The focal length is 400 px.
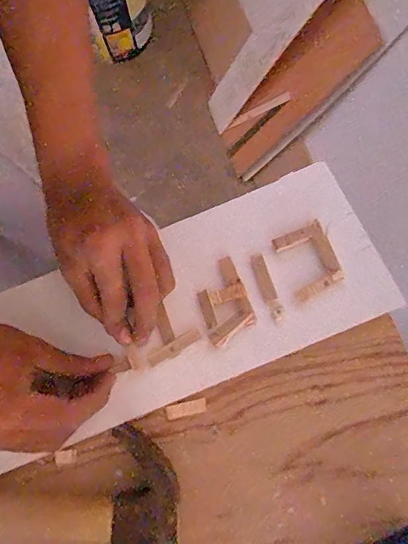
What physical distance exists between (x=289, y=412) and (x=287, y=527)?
83 millimetres

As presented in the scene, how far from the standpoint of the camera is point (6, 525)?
316 mm

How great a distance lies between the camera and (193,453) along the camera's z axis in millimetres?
330

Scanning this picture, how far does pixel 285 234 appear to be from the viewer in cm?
35.1

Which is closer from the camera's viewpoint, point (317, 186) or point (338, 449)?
point (338, 449)

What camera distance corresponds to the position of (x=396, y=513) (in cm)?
30.3

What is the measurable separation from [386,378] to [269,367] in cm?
9.5

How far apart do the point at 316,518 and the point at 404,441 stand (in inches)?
3.58

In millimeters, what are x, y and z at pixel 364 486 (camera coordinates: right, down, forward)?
(125, 166, 313)

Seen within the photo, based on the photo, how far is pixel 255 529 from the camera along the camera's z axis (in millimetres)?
310

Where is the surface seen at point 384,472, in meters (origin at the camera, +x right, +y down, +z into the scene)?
(0.141, 0.157, 0.314)

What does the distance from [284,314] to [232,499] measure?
15.3 cm

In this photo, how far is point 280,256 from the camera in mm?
348

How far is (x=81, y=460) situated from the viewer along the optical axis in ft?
1.07

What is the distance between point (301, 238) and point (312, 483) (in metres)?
0.20

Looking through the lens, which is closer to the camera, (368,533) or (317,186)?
(368,533)

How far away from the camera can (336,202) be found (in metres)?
0.36

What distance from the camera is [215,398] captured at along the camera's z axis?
337mm

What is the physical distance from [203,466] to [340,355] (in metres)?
0.14

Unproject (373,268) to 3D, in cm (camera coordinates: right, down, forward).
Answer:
(14.2, -0.3, 33.7)
